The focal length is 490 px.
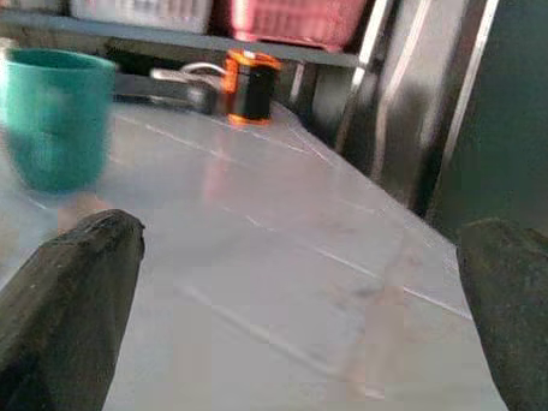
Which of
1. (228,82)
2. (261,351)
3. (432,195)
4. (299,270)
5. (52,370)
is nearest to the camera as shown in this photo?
(52,370)

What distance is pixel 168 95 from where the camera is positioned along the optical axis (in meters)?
0.666

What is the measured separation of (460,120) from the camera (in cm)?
81.6

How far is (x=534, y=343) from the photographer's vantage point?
76mm

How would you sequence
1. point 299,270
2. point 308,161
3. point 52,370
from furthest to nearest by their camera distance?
point 308,161, point 299,270, point 52,370

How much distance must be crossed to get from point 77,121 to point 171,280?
13.1cm

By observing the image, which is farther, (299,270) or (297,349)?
(299,270)

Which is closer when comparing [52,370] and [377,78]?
[52,370]

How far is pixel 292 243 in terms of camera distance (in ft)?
1.223

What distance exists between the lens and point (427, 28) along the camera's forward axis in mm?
842

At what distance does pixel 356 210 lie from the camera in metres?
0.459

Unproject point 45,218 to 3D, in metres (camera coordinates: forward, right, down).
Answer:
(0.327, -0.158, 0.009)

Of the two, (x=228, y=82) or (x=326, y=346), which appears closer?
(x=326, y=346)

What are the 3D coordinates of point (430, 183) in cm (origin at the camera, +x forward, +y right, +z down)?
(86.5, 27.5, -4.0)

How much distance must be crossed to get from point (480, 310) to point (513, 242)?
0.60 inches

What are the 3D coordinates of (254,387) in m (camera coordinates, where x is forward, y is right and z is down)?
(0.229, -0.009, 0.086)

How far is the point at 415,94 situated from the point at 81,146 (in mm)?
671

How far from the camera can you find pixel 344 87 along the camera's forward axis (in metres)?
1.017

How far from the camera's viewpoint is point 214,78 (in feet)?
2.432

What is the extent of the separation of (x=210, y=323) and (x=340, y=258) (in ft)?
0.434

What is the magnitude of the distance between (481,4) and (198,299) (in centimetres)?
71.1

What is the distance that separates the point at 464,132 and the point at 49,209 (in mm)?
702

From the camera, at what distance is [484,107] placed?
0.804 metres
